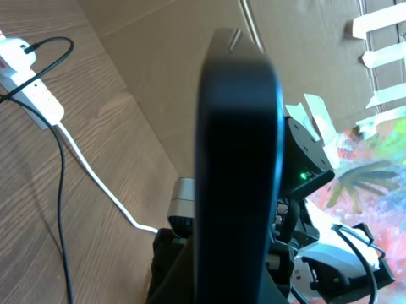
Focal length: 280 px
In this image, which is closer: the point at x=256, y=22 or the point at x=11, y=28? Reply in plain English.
In this photo, of the point at x=256, y=22 and the point at x=11, y=28, the one closer to the camera is the point at x=11, y=28.
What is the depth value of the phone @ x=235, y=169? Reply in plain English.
The phone @ x=235, y=169 lies at roughly 4.6 cm from the camera.
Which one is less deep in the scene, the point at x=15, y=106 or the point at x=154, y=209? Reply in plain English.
From the camera's viewpoint, the closer of the point at x=15, y=106 and the point at x=154, y=209 is the point at x=15, y=106.
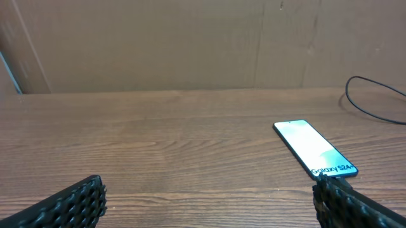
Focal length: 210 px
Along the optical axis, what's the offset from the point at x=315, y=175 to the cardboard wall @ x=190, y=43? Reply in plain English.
The depth of the cardboard wall @ x=190, y=43 exceeds that of the point at x=315, y=175 by 25.9 cm.
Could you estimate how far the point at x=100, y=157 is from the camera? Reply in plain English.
Looking through the camera, the point at x=100, y=157 is about 36.6 cm away.
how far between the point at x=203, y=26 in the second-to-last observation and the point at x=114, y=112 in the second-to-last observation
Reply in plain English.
Straight-line distance, the point at x=203, y=26 in the second-to-last observation to the point at x=114, y=112 in the second-to-last observation: 36.5 cm.
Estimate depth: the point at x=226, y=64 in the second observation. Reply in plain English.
Seen from the camera, the point at x=226, y=64 in the second observation lies at a depth of 59.9 cm.
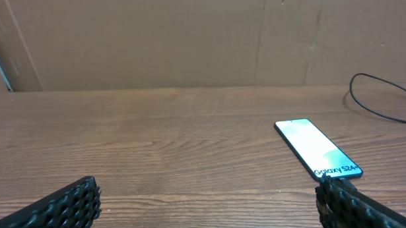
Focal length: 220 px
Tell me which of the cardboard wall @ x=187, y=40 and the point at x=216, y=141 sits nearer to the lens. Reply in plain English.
Of the two, the cardboard wall @ x=187, y=40 and the point at x=216, y=141, the one nearest the camera is the point at x=216, y=141.
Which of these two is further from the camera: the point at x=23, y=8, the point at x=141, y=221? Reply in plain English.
When the point at x=23, y=8 and the point at x=141, y=221 are compared by camera distance, the farther is the point at x=23, y=8.
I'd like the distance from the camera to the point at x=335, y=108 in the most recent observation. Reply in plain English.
The point at x=335, y=108 in the most recent observation has a depth from the camera of 50.5 cm.
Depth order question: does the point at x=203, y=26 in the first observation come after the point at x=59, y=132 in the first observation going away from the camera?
Yes.
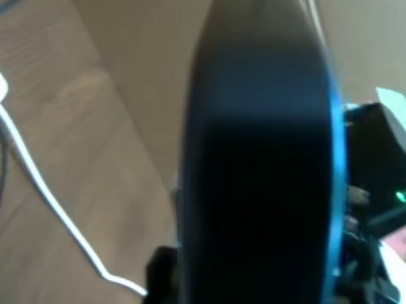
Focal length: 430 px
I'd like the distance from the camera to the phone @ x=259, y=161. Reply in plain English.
The distance between the camera and the phone @ x=259, y=161 comes out to 4.5 cm.
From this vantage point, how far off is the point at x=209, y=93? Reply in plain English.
From the lens, the point at x=209, y=93 is about 4.7 cm away.
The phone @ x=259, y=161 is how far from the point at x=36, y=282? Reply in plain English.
Going straight from the point at x=36, y=282 to the phone @ x=259, y=161 covers 53.7 cm.
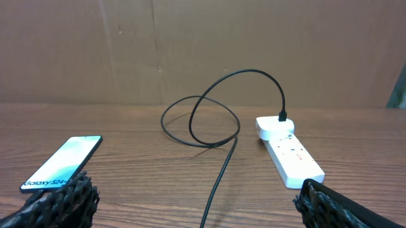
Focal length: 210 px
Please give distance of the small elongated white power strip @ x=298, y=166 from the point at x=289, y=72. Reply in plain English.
From the small elongated white power strip @ x=298, y=166 to the point at x=289, y=72 it is 32.3 cm.
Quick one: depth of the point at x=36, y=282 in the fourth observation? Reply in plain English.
The image puts the point at x=36, y=282 in the fourth observation at a depth of 51.5 cm.
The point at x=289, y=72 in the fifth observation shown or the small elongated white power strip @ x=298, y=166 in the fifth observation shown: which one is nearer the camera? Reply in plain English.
Between the point at x=289, y=72 in the fifth observation shown and the small elongated white power strip @ x=298, y=166 in the fifth observation shown, the one more in the foreground is the small elongated white power strip @ x=298, y=166 in the fifth observation shown.
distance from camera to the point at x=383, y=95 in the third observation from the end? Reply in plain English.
Looking through the camera, the point at x=383, y=95 in the third observation from the end is about 55.9 cm away.
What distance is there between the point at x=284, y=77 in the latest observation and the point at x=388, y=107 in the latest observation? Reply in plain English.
The segment joining the point at x=284, y=77 in the latest observation and the point at x=388, y=107 in the latest observation has a length of 31.9 cm.
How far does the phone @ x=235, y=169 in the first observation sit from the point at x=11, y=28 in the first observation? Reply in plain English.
The estimated distance from the phone @ x=235, y=169 in the first observation to the point at x=11, y=28 in the first observation is 64.6 cm.
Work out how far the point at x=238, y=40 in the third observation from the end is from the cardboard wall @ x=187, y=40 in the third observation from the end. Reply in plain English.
Measured in 3D, the distance from the point at x=238, y=40 in the third observation from the end to the cardboard wall @ x=187, y=40 in the third observation from the end is 13.5 cm.
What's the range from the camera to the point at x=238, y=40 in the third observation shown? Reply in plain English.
The distance from the camera to the point at x=238, y=40 in the third observation shown is 56.9 cm.
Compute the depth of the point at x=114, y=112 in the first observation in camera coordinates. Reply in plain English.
The image puts the point at x=114, y=112 in the first observation at a depth of 76.8 cm.
